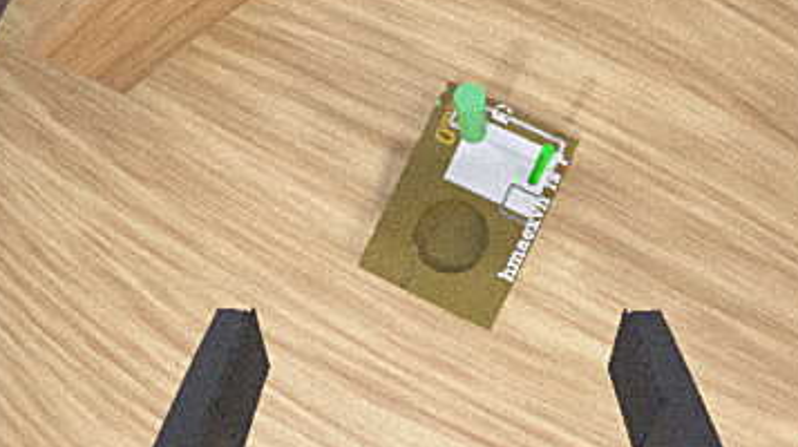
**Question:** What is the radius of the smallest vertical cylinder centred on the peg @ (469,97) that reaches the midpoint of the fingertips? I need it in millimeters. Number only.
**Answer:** 72

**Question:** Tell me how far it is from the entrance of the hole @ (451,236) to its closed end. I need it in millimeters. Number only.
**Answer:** 6

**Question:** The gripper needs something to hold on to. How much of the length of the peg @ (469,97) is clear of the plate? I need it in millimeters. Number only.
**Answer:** 44

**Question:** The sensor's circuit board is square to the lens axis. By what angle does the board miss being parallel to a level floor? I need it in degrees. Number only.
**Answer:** 10

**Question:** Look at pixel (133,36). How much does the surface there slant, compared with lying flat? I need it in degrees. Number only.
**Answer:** 90

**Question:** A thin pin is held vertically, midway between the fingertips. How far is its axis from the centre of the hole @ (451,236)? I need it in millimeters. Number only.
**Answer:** 31

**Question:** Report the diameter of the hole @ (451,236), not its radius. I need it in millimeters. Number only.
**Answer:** 29

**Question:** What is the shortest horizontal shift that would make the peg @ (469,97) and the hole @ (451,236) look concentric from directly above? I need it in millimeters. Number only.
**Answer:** 42

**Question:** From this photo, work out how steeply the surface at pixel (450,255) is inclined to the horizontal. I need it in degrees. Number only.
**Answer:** 0

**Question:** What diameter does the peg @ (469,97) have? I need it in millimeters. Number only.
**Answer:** 10

